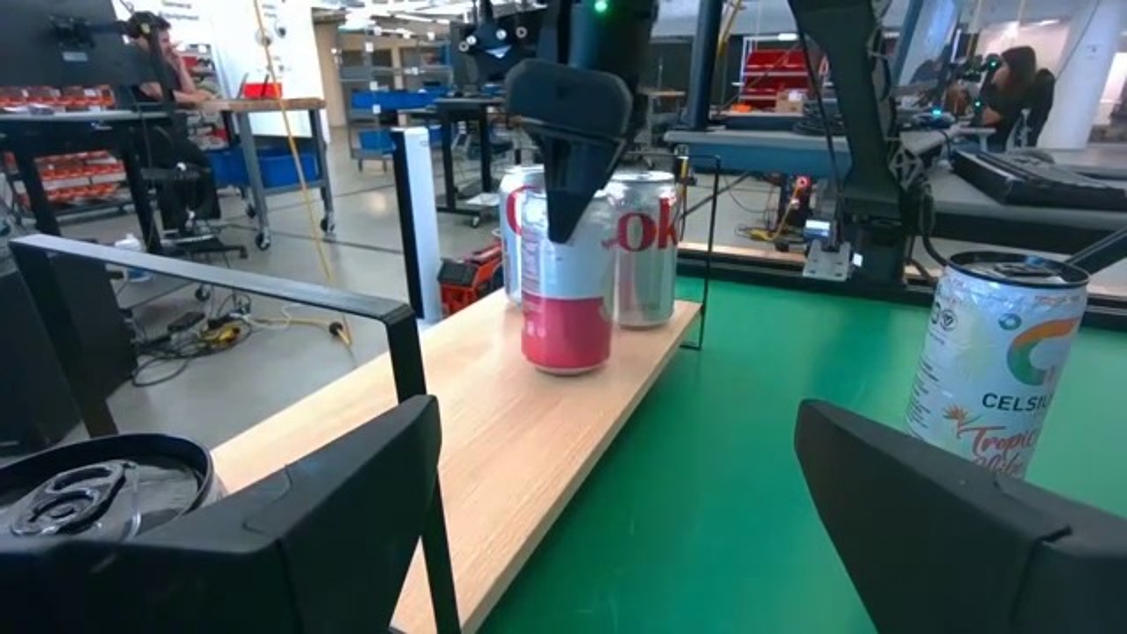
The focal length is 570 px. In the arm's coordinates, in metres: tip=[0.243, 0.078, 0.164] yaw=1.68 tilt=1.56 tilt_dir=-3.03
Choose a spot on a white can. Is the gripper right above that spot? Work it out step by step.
White can: pixel (995, 363)
Spot straight below the gripper: below the picture
Gap right in the picture ≈ 0.180 m
Gap up in the picture ≈ 0.135 m
Picture right, in the arm's axes = (cos(yaw), sin(yaw)) = (cos(1.68), sin(1.68)) = (-0.109, 0.994)
Picture up, in the arm's axes = (-sin(yaw), cos(yaw)) = (-0.994, -0.109)
Move = gap right × picture right + gap up × picture up = 0.180 × (-0.109, 0.994) + 0.135 × (-0.994, -0.109) = (-0.154, 0.164) m
Target = tip + move = (0.243, 0.078) + (-0.154, 0.164) = (0.089, 0.242) m
Length of the move = √((-0.154)² + 0.164²) = 0.225 m
Lined up (within 0.02 m)? 0.225 ≥ 0.02, so no
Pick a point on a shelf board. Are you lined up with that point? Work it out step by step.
Shelf board: pixel (529, 421)
Spot straight below the gripper: below the picture
Gap right in the picture ≈ -0.037 m
Gap up in the picture ≈ 0.215 m
Picture right, in the arm's axes = (cos(yaw), sin(yaw)) = (cos(1.68), sin(1.68)) = (-0.109, 0.994)
Picture up, in the arm's axes = (-sin(yaw), cos(yaw)) = (-0.994, -0.109)
Move = gap right × picture right + gap up × picture up = -0.037 × (-0.109, 0.994) + 0.215 × (-0.994, -0.109) = (-0.210, -0.060) m
Target = tip + move = (0.243, 0.078) + (-0.210, -0.060) = (0.033, 0.018) m
Length of the move = √((-0.210)² + (-0.060)²) = 0.218 m
Lined up (within 0.02 m)? 0.218 ≥ 0.02, so no
